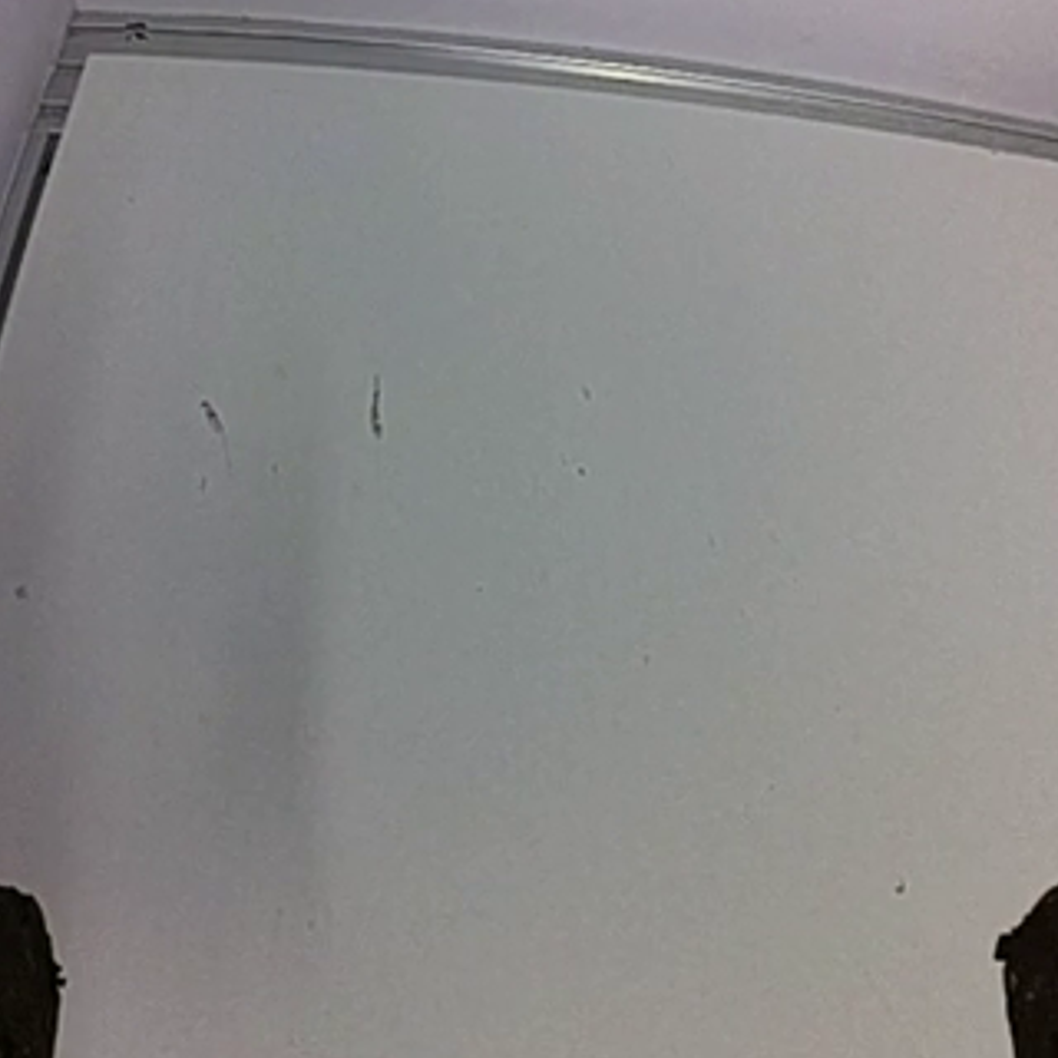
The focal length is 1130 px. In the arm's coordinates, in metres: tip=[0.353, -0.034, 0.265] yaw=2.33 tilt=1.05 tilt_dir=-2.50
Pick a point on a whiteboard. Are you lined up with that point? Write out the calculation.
Whiteboard: at (586, 570)
Spot straight below the gripper: (385, 1027)
Error right in the image ≈ 0.065 m
Error up in the image ≈ 0.163 m
Image right, in the arm's axes = (cos(yaw), sin(yaw)) = (cos(2.33), sin(2.33)) = (-0.688, 0.725)
Image up, in the arm's axes = (-sin(yaw), cos(yaw)) = (-0.725, -0.688)
Move = error right · image right + error up · image up = 0.065 · (-0.688, 0.725) + 0.163 · (-0.725, -0.688) = (-0.163, -0.065) m
Goal = tip + move = (0.353, -0.034) + (-0.163, -0.065) = (0.190, -0.099) m
Length of the move = √((-0.163)² + (-0.065)²) = 0.175 m
Lined up (within 0.02 m)? 0.175 ≥ 0.02, so no
